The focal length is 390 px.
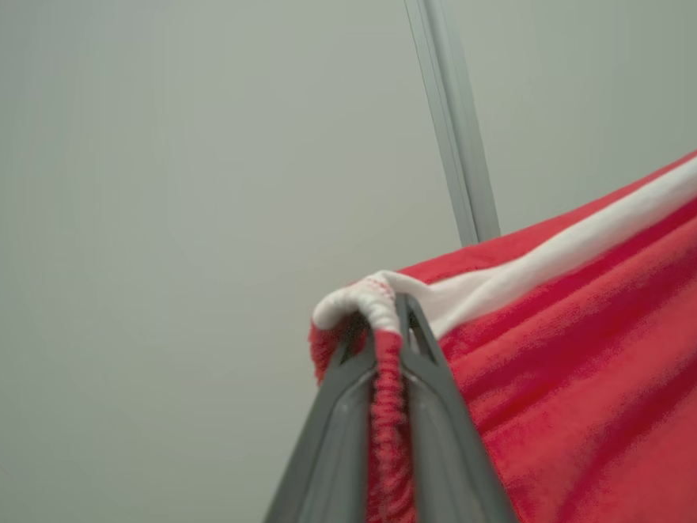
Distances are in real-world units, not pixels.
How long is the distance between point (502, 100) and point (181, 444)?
529 mm

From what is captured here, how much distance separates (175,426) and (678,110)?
0.702 m

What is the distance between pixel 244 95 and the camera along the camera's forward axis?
411 mm

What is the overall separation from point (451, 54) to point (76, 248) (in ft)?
1.461

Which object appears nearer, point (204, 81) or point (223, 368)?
point (204, 81)

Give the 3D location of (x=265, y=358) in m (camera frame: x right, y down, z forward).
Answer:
(-0.094, 0.111, 0.462)

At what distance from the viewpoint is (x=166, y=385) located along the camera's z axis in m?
0.443

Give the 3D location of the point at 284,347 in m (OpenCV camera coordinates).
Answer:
(-0.073, 0.099, 0.465)

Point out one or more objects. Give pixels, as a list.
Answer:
- garment [641, 331]

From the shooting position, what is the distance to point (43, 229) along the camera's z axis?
40.6 centimetres

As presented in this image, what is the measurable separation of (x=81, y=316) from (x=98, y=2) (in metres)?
0.303

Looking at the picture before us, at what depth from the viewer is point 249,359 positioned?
0.459 m

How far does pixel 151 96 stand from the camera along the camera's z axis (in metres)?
0.400

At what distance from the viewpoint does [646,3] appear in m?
0.405

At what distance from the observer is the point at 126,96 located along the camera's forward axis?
1.302ft

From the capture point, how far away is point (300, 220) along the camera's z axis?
439 millimetres

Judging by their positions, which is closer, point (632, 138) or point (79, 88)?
point (79, 88)
